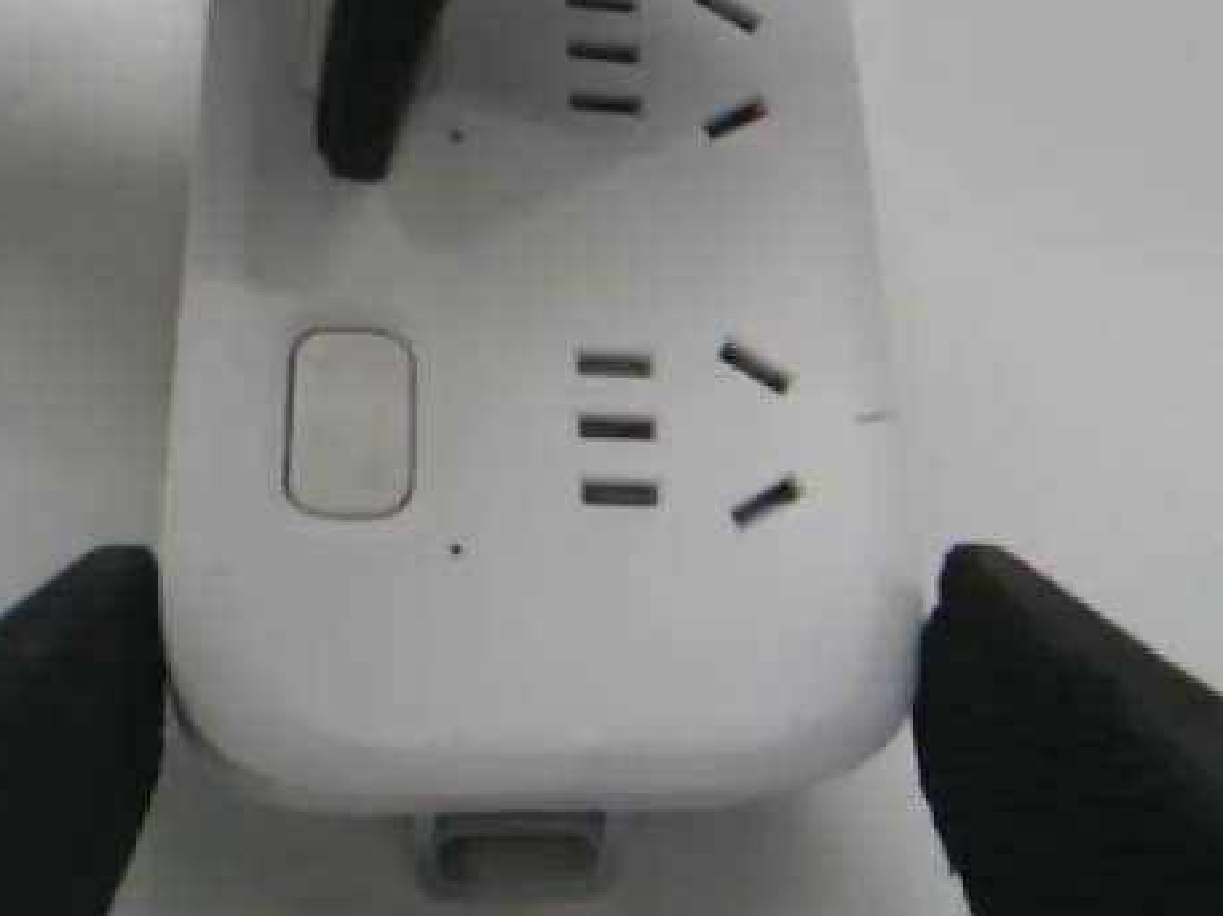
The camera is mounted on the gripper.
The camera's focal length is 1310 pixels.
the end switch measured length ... 0.7 inches
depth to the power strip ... 4.4 inches
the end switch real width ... 0.4 inches
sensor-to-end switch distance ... 4.6 inches
